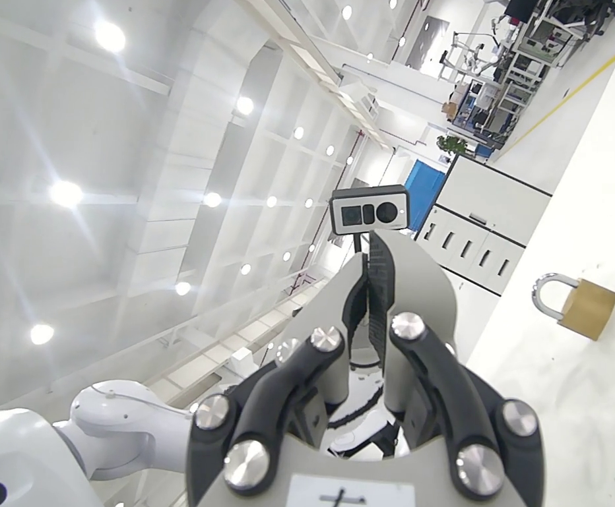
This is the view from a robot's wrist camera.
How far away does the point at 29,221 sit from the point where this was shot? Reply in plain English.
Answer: Looking through the camera, the point at 29,221 is about 2.962 m away.
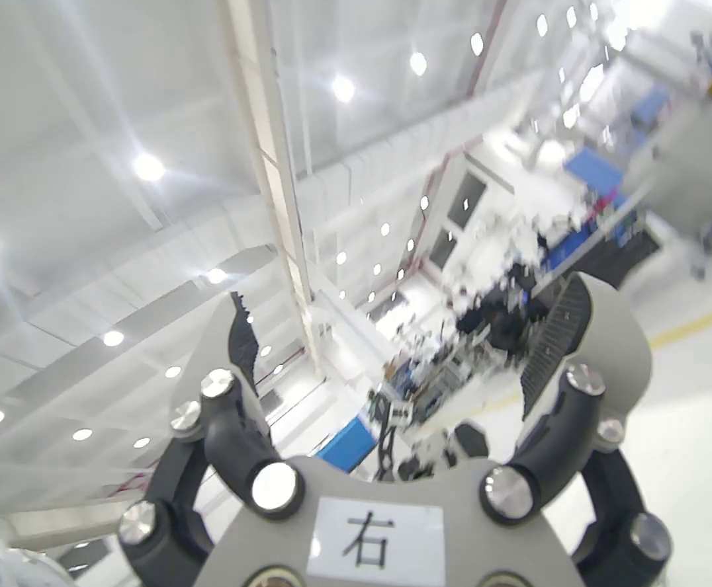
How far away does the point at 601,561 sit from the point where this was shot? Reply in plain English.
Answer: Looking through the camera, the point at 601,561 is about 0.060 m away.
